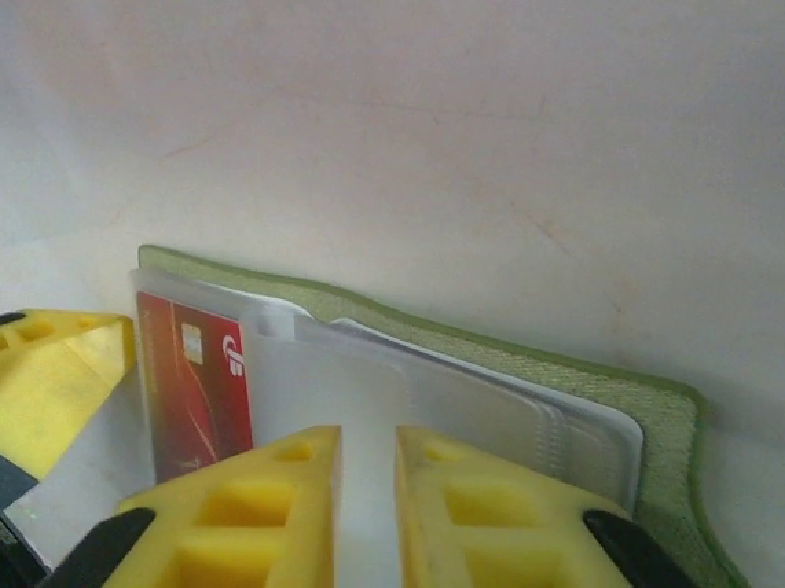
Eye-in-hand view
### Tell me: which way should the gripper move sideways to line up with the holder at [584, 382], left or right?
right

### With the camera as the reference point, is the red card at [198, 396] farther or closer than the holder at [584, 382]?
farther

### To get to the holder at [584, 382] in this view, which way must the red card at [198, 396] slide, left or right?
right

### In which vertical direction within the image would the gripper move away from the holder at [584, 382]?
down

